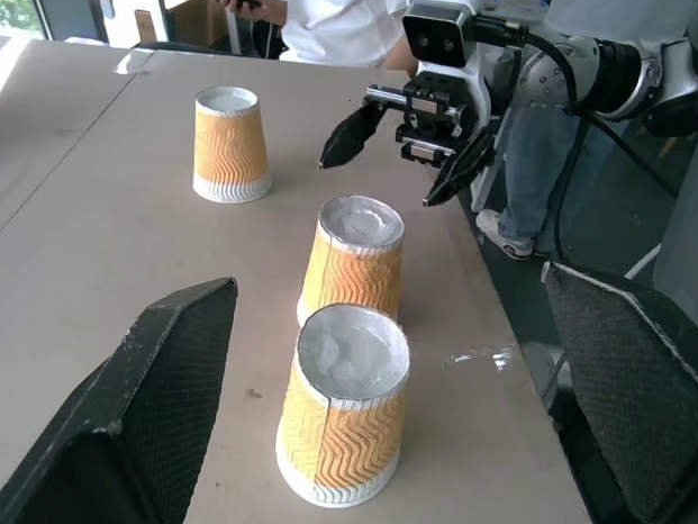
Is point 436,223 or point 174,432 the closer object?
point 174,432

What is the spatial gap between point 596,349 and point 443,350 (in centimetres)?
23.6

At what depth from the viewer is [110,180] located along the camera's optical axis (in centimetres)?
41.6

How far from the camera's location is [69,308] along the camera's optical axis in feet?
0.983

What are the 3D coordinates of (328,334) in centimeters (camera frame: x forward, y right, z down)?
(20.5, -0.9, 3.3)

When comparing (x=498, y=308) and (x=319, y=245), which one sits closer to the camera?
(x=319, y=245)

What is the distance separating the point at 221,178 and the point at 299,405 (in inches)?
10.23

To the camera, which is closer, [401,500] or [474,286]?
[401,500]

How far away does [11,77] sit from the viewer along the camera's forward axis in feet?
1.807

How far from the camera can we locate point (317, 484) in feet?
0.717

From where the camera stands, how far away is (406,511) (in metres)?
0.227

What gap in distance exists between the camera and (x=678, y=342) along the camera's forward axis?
0.207 feet

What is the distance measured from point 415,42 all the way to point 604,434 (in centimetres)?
28.5

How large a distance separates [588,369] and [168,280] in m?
0.303

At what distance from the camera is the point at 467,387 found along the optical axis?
0.290 m

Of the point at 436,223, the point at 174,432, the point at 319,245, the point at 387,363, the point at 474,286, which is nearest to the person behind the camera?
the point at 174,432

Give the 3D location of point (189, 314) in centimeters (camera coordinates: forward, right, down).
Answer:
(7.5, -2.7, 0.9)

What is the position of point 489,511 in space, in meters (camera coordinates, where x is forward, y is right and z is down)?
(0.231, 0.074, 0.131)

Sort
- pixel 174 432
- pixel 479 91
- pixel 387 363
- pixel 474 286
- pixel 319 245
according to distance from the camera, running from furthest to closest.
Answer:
1. pixel 474 286
2. pixel 479 91
3. pixel 319 245
4. pixel 387 363
5. pixel 174 432

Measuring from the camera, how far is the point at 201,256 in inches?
13.81

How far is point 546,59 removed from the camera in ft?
1.140

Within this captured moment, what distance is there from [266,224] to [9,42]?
0.547 meters
